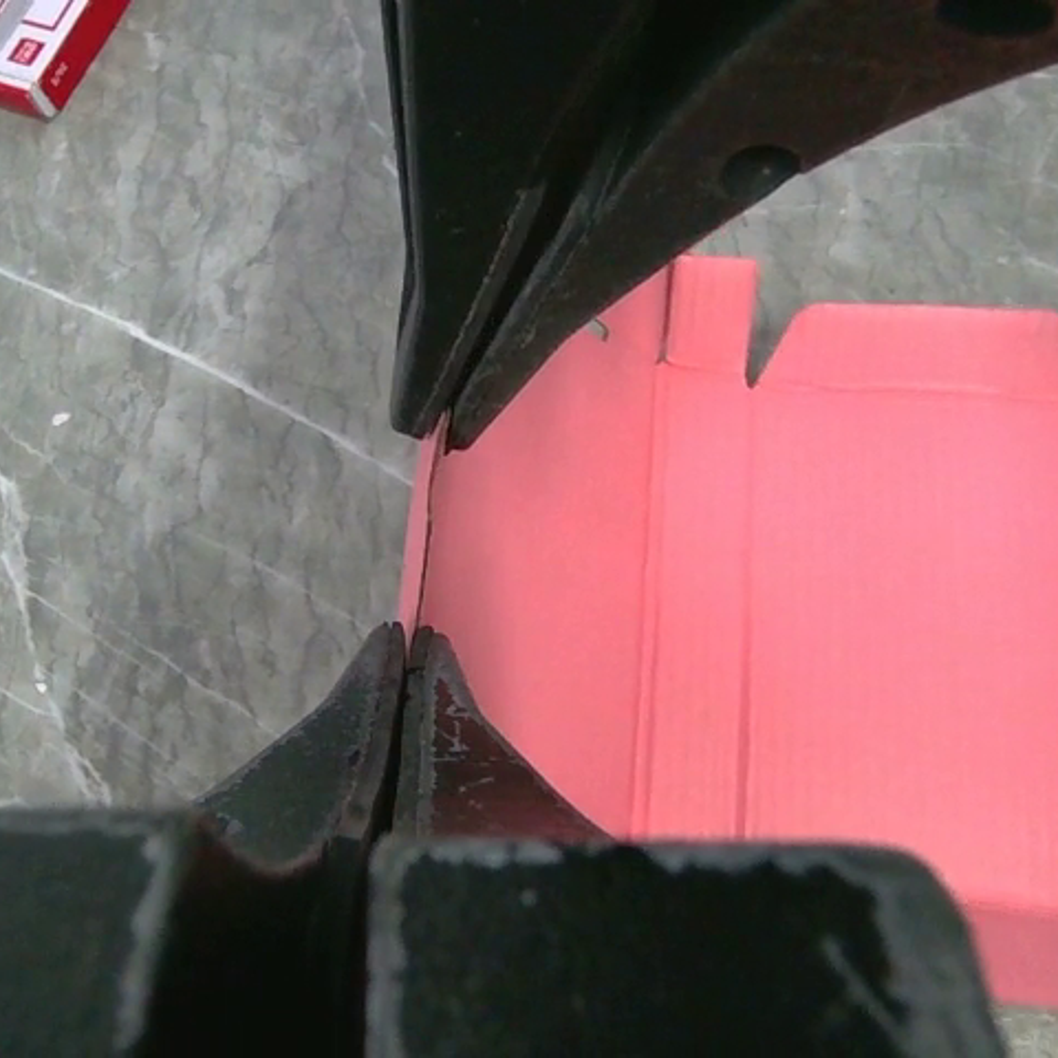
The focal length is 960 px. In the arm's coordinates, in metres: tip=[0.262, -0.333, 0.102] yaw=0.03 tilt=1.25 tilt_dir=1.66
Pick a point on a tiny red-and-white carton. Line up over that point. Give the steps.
Tiny red-and-white carton: pixel (36, 45)
Going straight down, the gripper lands at: (495, 732)
Error right in the picture ≈ -0.146 m
Error up in the picture ≈ 0.221 m
Picture right, in the arm's axes = (cos(yaw), sin(yaw)) = (cos(0.03), sin(0.03)) = (1.000, 0.030)
Picture up, in the arm's axes = (-sin(yaw), cos(yaw)) = (-0.030, 1.000)
Move = error right · picture right + error up · picture up = -0.146 · (1.000, 0.030) + 0.221 · (-0.030, 1.000) = (-0.153, 0.217) m
Target = tip + move = (0.262, -0.333) + (-0.153, 0.217) = (0.109, -0.116) m
Length of the move = √((-0.153)² + 0.217²) = 0.266 m
Lined up already (within 0.02 m)? 0.266 ≥ 0.02, so no
